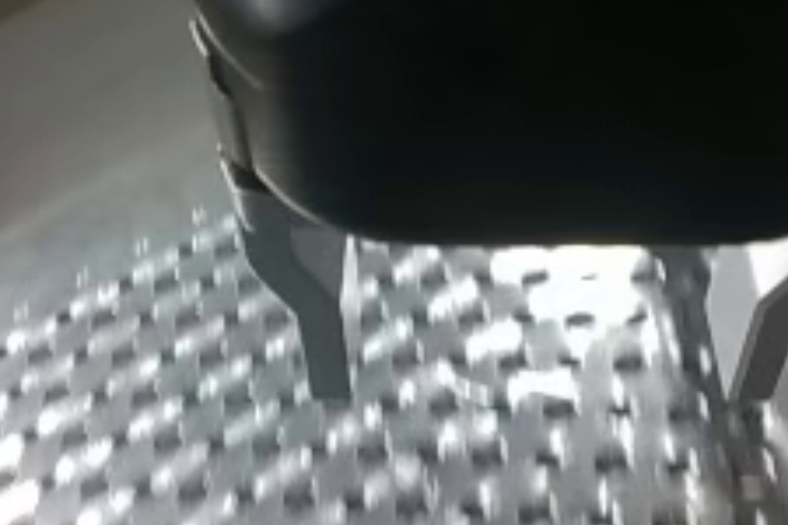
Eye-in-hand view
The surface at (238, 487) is 0.00 meters above the table.
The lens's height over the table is 0.18 meters.
